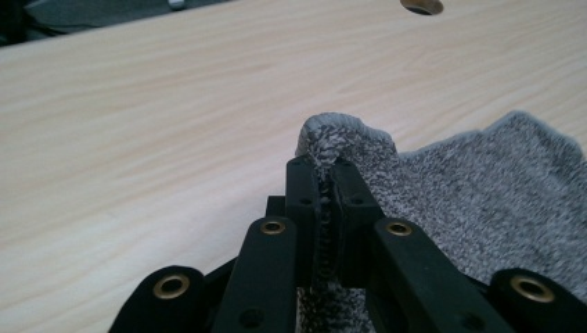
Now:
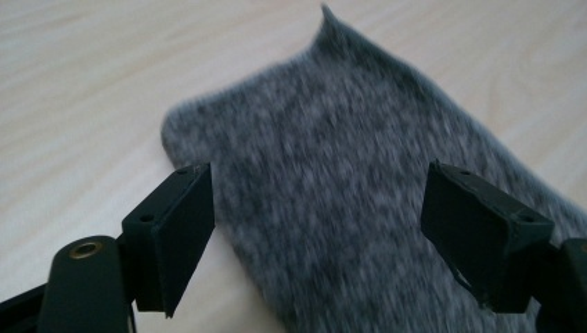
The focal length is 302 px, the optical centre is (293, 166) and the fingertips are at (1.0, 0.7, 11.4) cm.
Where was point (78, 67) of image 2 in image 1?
[272, 105]
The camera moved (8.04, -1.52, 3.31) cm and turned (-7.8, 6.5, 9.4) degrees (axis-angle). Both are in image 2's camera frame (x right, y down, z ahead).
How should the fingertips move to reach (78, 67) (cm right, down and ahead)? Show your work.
Same point in image 1: (272, 105)
Lens distortion: small
Corrected for the turn = (272, 105) rotated by (7.8, -6.5, -9.4) degrees = (222, 67)
Shift in x = 222 − 78 = 144 px
Pixels from centre = 222 − 293 = -71 px
Depth = (focal length × move right − pixels from centre × move ahead) ÷ shift = (302 × 8.04 − (-71) × 3.31) ÷ 144 = (2428.08 − (-235.01)) ÷ 144 = 2663.09 ÷ 144 = 18.5 cm
Right of the camera ≈ -13.4 cm
Down from the camera ≈ -6.2 cm
Offset = (right, down, depth) − fingertips = (-13.4, -6.2, 18.5) − (1.0, 0.7, 11.4) = (-14.4, -6.9, 7.1) cm
Would the fingertips close on that exact spot? no
